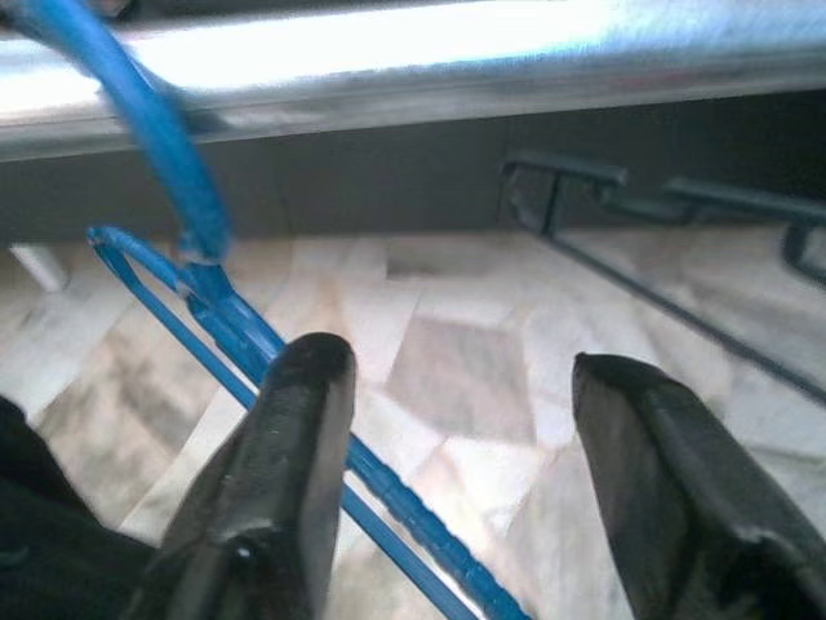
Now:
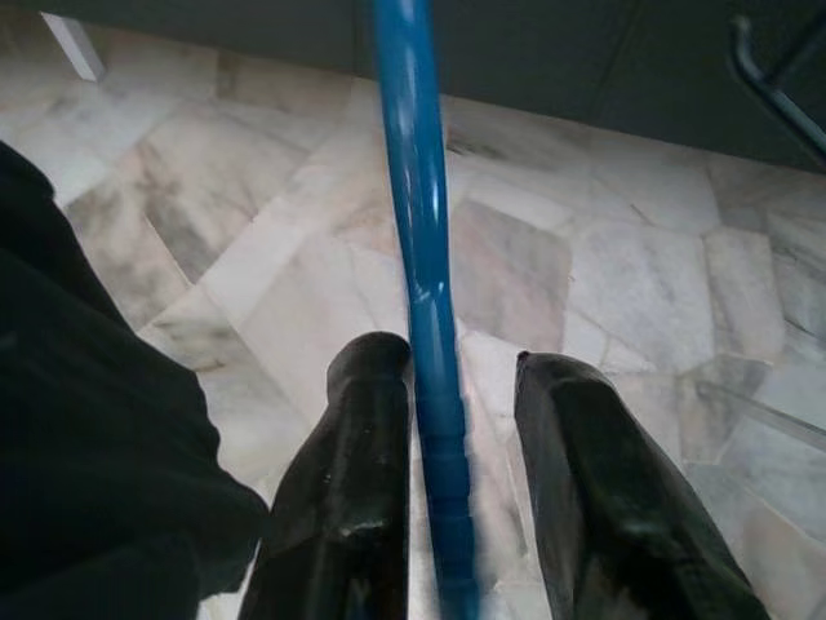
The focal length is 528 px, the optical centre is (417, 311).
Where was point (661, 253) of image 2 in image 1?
[600, 323]
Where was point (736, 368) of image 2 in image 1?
hidden
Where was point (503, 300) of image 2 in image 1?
[470, 400]
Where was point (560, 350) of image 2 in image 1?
[534, 434]
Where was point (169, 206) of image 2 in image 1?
[143, 386]
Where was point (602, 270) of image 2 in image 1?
[552, 351]
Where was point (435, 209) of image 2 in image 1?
moved
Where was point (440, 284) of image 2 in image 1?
moved
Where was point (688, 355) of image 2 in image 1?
hidden
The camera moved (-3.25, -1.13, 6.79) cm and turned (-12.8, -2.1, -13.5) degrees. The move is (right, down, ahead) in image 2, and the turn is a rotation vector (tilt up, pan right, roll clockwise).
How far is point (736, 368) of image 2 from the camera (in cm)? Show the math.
Same point in image 1: hidden, so can't triangulate
Estimated depth ~ 90.5 cm
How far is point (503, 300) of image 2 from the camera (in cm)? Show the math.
Same point in image 1: (470, 400)
Lens distortion: small
Without the rotation = (470, 400) rotated by (12.8, 2.1, 13.5) degrees = (480, 294)
Disparity in x = 480 - 503 = -23 px
Pixels from centre = 480 - 417 = 63 px
Depth = (focal length * move right - pixels from centre * move ahead) / disparity = (528 * (-3.25) - 63 * 6.79) / (-23) = (-1716 - 427.77) / (-23) = -2143.77 / (-23) = 93.2 cm
